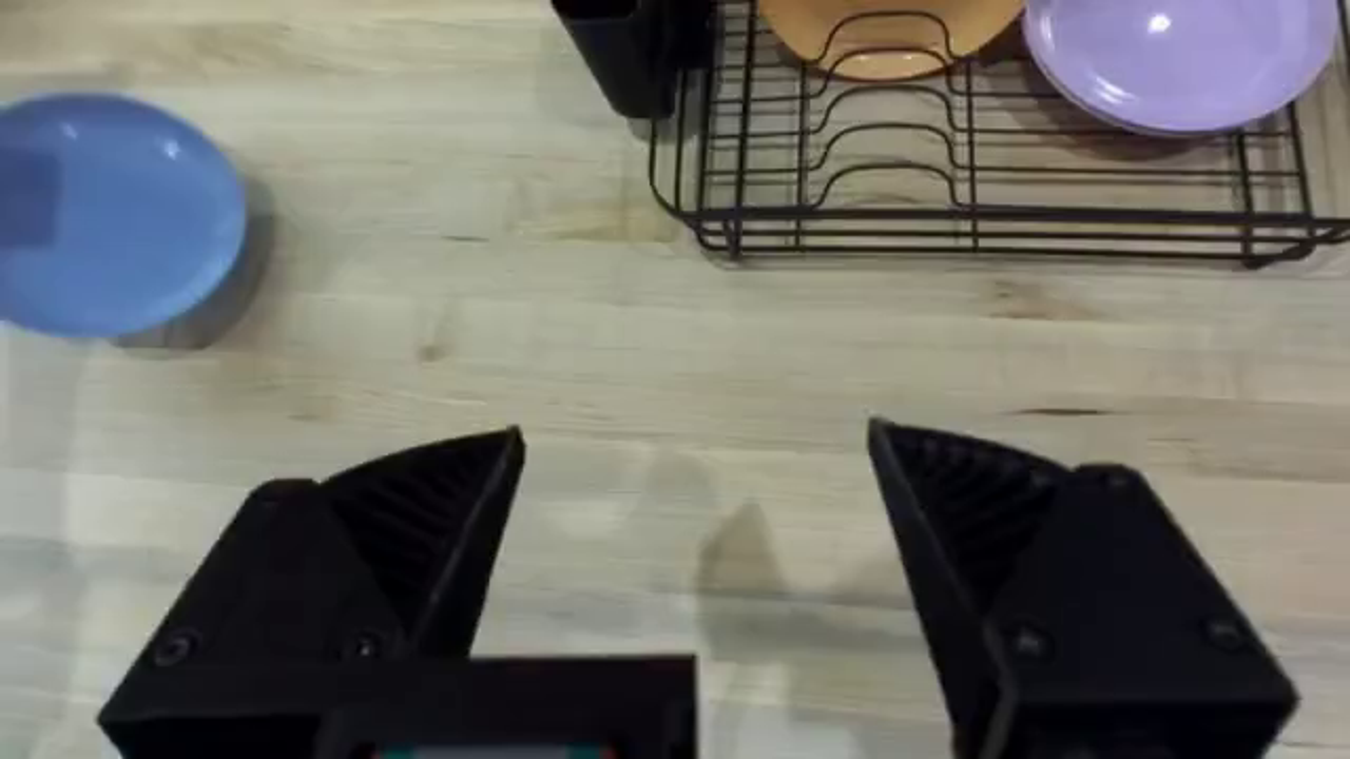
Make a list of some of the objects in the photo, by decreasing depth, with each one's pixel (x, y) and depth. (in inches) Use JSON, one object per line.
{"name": "black wire dish rack", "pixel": [762, 152], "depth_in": 20.9}
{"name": "blue plate", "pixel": [119, 216], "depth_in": 20.7}
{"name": "purple plate", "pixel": [1148, 66], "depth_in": 19.1}
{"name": "black utensil holder", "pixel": [635, 49], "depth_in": 17.3}

